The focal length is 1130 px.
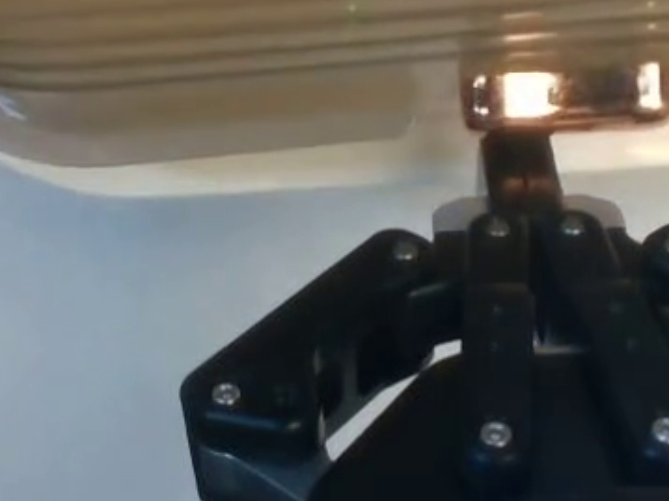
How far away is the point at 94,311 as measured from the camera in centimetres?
49.5

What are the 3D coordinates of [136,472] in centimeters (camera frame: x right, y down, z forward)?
(-9.0, 10.1, 51.2)

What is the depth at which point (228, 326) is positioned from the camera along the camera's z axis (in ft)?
1.603

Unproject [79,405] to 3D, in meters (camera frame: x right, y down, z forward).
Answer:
(-0.115, 0.069, 0.506)

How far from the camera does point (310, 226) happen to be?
473 mm

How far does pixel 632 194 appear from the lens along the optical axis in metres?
0.452

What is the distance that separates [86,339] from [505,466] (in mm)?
389

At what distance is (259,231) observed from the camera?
47.6 centimetres

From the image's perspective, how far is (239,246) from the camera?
1.572ft

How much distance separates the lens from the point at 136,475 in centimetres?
51.2

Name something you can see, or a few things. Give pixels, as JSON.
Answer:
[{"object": "small copper handle", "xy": [569, 88]}]

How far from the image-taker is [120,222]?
48.2cm
